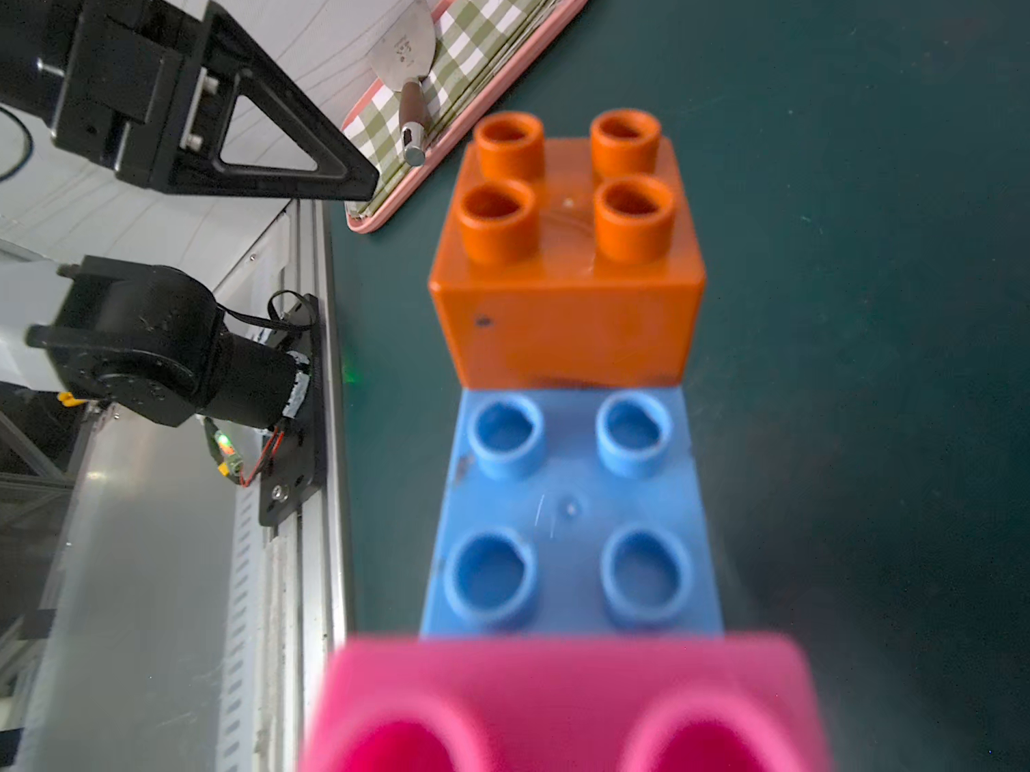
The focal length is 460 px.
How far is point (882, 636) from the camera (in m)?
0.15
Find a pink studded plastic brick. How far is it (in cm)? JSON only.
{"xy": [438, 691], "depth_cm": 4.5}
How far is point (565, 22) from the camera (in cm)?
37.8
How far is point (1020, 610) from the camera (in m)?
0.13
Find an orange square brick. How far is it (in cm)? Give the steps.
Position in the image: (565, 281)
Opposite edges: (437, 251), (698, 248)
Span in the image = sqrt((698 - 437)^2 + (251 - 248)^2) = 261 px
Physical span: about 4.1 cm
Distance = focal length * physical span / span in the image = 460 * 4.1 / 261 = 7.2 cm
